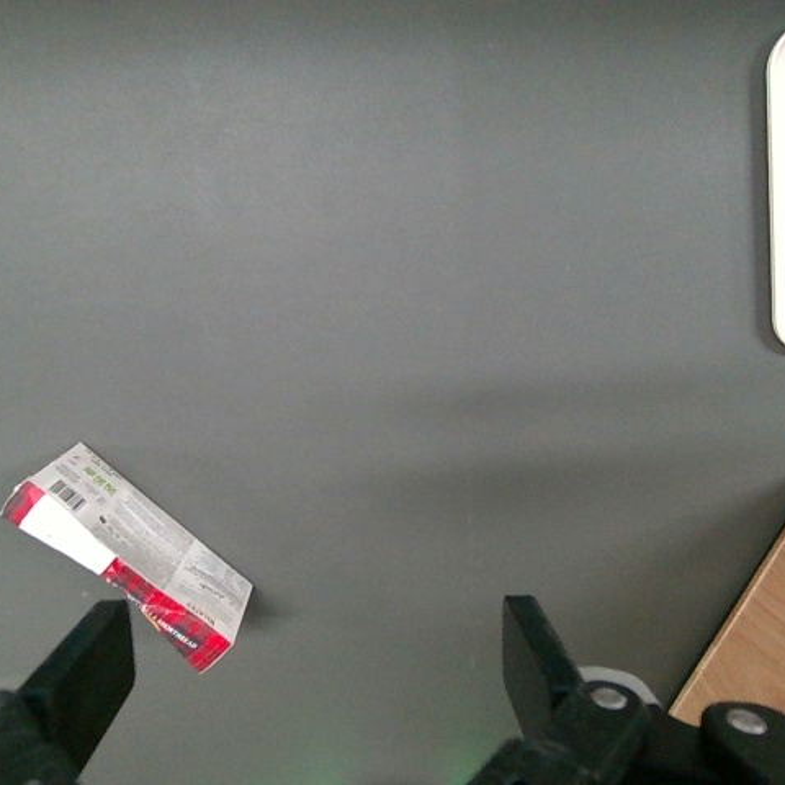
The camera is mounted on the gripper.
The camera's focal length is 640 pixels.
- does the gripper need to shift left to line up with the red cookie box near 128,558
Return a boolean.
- True
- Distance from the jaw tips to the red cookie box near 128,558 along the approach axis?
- Roughly 33.6 centimetres.
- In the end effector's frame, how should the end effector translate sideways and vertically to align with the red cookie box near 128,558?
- Left by 17.5 centimetres, down by 13.3 centimetres.
